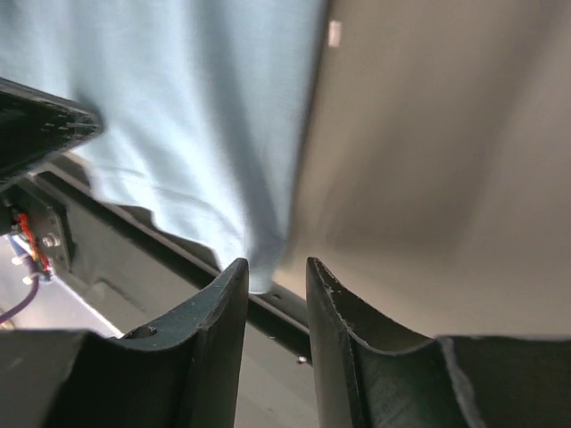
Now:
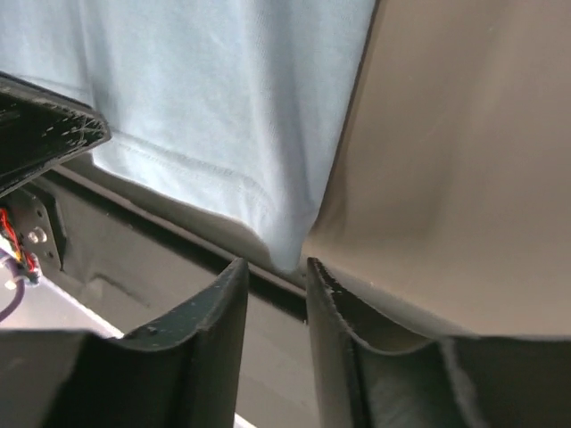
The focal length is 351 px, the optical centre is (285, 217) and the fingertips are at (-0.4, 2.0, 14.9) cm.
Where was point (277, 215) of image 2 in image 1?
[244, 245]
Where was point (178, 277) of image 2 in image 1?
[169, 288]
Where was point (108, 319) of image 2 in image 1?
[109, 319]
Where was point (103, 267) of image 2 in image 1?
[105, 273]
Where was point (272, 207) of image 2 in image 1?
[239, 238]
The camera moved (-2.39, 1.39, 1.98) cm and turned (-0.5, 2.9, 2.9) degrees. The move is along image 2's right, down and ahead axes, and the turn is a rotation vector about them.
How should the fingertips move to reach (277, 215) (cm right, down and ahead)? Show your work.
In image 1: (244, 245)
Lens distortion: small
Corrected for the turn = (244, 245) rotated by (0.5, -2.9, -2.9) degrees = (227, 245)
Disparity in x = 227 - 277 = -50 px
Pixels from centre = 227 - 285 = -58 px
Depth = (focal length · move right - pixels from centre · move ahead) / disparity = (351 · (-2.39) - (-58) · 1.98) / (-50) = (-838.89 - (-114.84)) / (-50) = -724.05 / (-50) = 14.5 cm
Right of the camera = (x - centre x) · depth / focal length = (277 - 285) · 14.5 / 351 = -0.3 cm
Down from the camera = (y - centre y) · depth / focal length = (215 - 217) · 14.5 / 351 = -0.1 cm
From the fingertips = (right, down, depth) - fingertips = (-0.3, -0.1, 14.5) - (-0.4, 2.0, 14.9) = (0.1, -2.1, -0.4) cm
Would closing now pinch that exact spot? maybe
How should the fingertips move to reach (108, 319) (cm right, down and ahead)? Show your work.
In image 1: (109, 319)
Lens distortion: small
Corrected for the turn = (109, 319) rotated by (0.5, -2.9, -2.9) degrees = (92, 328)
Disparity in x = 92 - 108 = -16 px
Pixels from centre = 92 - 285 = -193 px
Depth = (focal length · move right - pixels from centre · move ahead) / disparity = (351 · (-2.39) - (-193) · 1.98) / (-16) = (-838.89 - (-382.14)) / (-16) = -456.75 / (-16) = 28.5 cm
Right of the camera ≈ -14.5 cm
Down from the camera ≈ 8.5 cm
From the fingertips = (right, down, depth) - fingertips = (-14.5, 8.5, 28.5) - (-0.4, 2.0, 14.9) = (-14.1, 6.5, 13.6) cm
Would closing now pinch that exact spot? no
